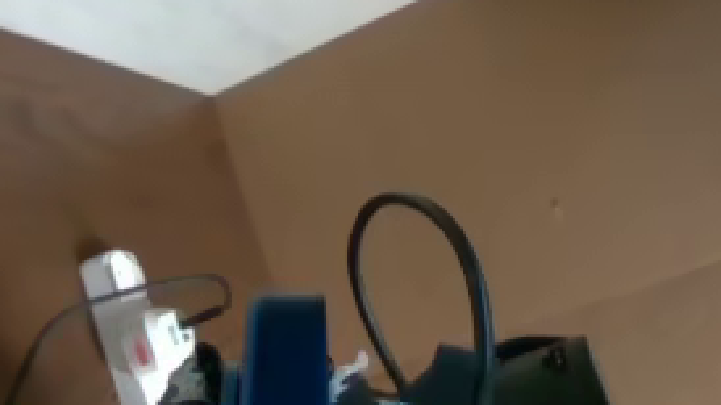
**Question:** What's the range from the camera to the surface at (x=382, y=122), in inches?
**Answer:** 41.4 inches

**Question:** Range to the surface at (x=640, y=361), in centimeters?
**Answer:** 96.3 centimeters

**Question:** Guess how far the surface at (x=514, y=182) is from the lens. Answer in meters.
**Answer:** 1.004 meters

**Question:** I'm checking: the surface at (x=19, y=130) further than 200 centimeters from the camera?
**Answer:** nope

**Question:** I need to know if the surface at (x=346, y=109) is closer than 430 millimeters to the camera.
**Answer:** nope

